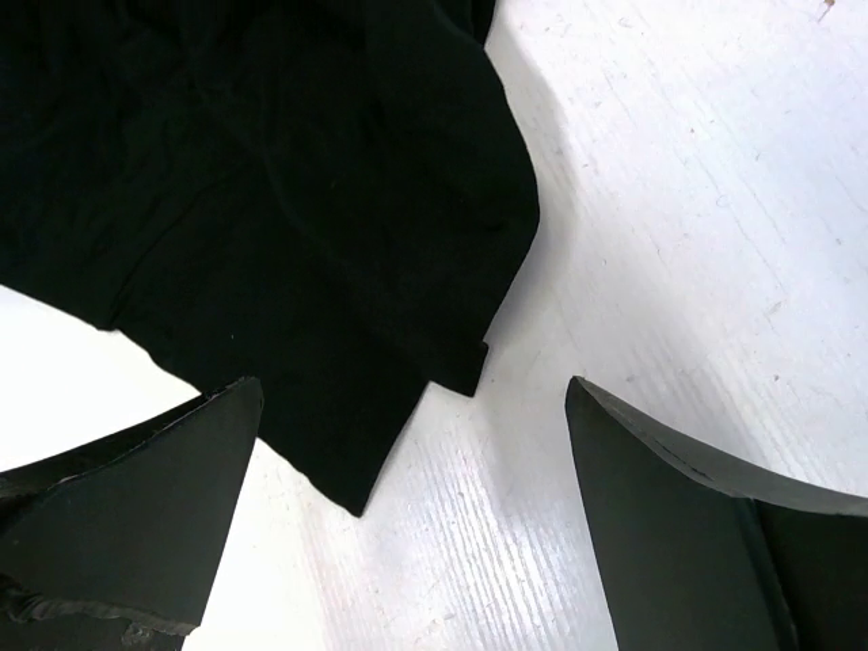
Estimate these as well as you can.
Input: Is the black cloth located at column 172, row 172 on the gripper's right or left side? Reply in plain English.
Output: The black cloth located at column 172, row 172 is positioned to the gripper's left.
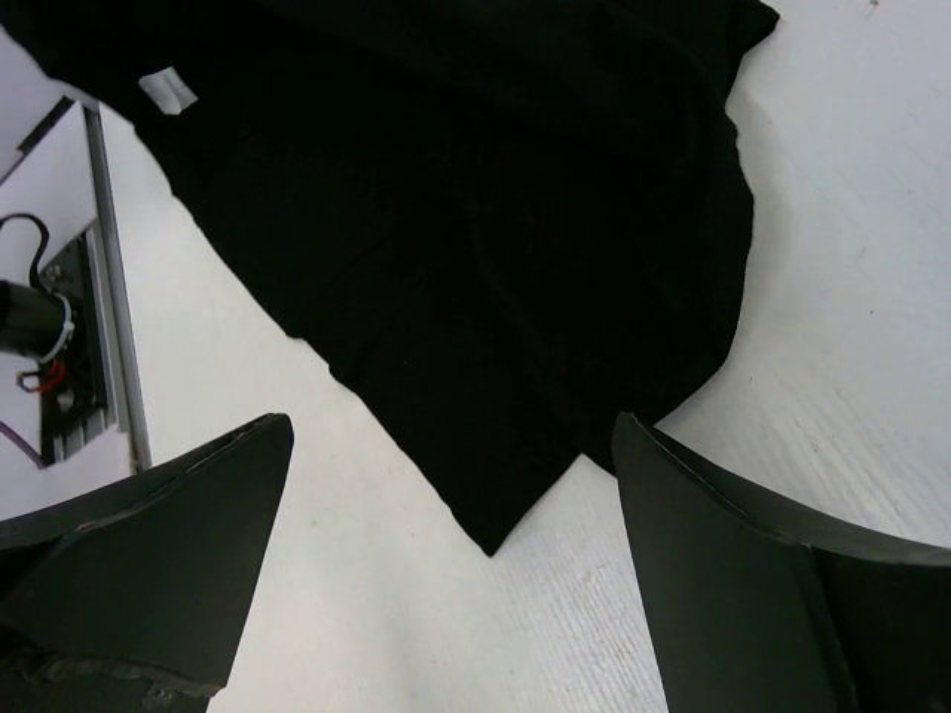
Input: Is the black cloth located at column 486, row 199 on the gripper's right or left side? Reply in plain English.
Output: The black cloth located at column 486, row 199 is positioned to the gripper's right.
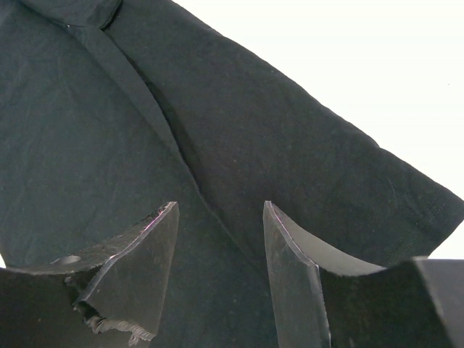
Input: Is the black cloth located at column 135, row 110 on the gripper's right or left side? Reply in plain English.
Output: The black cloth located at column 135, row 110 is positioned to the gripper's left.
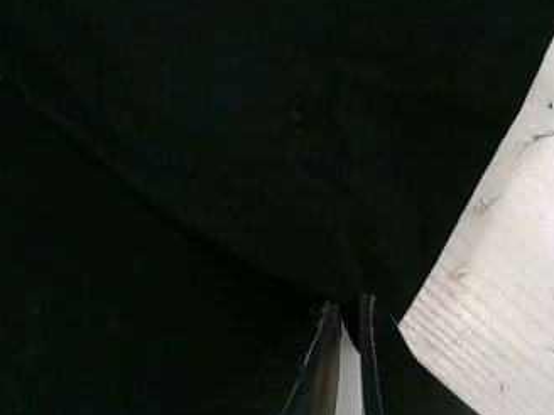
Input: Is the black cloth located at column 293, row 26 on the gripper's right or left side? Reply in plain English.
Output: The black cloth located at column 293, row 26 is positioned to the gripper's left.
